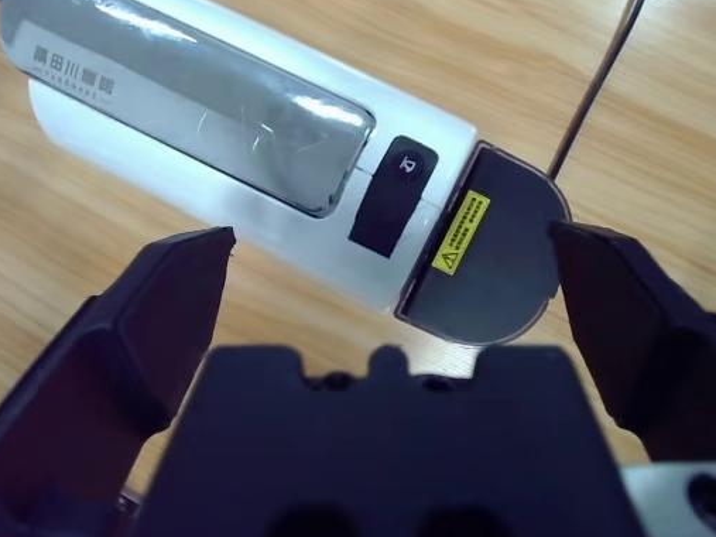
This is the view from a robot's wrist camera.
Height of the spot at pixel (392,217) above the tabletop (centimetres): 21.8
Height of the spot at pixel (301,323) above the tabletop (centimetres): 0.0
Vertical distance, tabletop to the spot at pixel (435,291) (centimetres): 16.8
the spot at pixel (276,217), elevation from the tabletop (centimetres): 20.8
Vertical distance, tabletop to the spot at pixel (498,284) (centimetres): 16.7
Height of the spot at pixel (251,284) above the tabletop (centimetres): 0.0
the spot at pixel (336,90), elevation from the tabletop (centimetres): 21.2
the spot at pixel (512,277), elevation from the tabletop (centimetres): 16.7
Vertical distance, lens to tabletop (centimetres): 38.8
